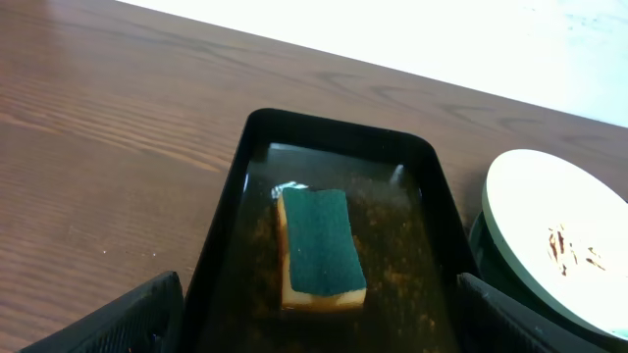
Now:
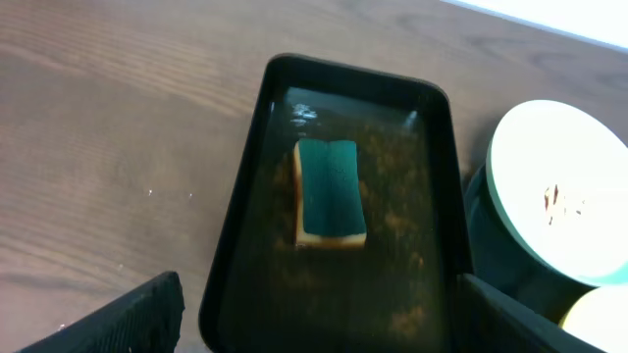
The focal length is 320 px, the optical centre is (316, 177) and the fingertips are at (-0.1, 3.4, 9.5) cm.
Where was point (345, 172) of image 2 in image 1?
[336, 219]
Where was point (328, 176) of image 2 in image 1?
[316, 225]
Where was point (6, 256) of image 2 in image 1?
out of view
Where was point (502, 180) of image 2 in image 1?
[505, 221]
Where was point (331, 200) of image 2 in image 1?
[322, 251]
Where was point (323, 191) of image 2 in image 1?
[312, 241]
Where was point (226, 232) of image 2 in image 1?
[195, 291]
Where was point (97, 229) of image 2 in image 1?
[26, 299]
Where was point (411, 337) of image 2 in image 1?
out of view
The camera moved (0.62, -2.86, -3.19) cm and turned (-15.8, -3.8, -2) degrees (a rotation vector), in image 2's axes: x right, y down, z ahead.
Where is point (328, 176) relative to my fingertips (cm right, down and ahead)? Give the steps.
Same point in image 1: (316, 225)
Lens distortion: small
Without the rotation = (316, 225) rotated by (15.8, 3.8, 2) degrees = (337, 137)
Shift in y = 137 - 176 = -39 px
Pixels from centre = 137 - 177 = -40 px
Depth = (focal length * move down - pixels from centre * move ahead) / shift = (320 * (-2.86) - (-40) * (-3.19)) / (-39) = (-915.2 - 127.6) / (-39) = -1042.8 / (-39) = 26.7 cm
Right of the camera = (x - centre x) * depth / focal length = (328 - 316) * 26.7 / 320 = 1.0 cm
Down from the camera = (y - centre y) * depth / focal length = (176 - 177) * 26.7 / 320 = -0.1 cm
From the fingertips = (right, down, depth) - fingertips = (1.0, -0.1, 26.7) - (-0.1, 3.4, 9.5) = (1.1, -3.5, 17.2) cm
Is that point where the fingertips would close? no
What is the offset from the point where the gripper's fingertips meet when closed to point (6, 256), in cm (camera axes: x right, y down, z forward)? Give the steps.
Same point in image 1: out of view, so can't triangulate
Depth ~ 22.8 cm
Right of the camera ~ -22.4 cm
Down from the camera ~ 5.7 cm
From the fingertips = (right, down, depth) - fingertips = (-22.4, 5.7, 22.8) - (-0.1, 3.4, 9.5) = (-22.3, 2.3, 13.3) cm
Is that point where the fingertips would close? no
